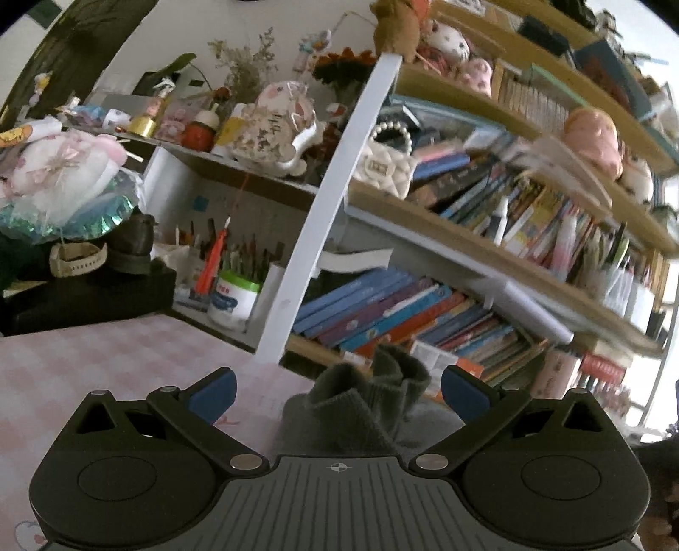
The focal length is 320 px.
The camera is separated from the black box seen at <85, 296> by 30 cm.
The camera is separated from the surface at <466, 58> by 51 cm.
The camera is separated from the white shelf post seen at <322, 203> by 48 cm.
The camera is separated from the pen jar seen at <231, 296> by 55 cm.
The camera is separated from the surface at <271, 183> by 59 cm.
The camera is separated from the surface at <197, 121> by 53 cm.
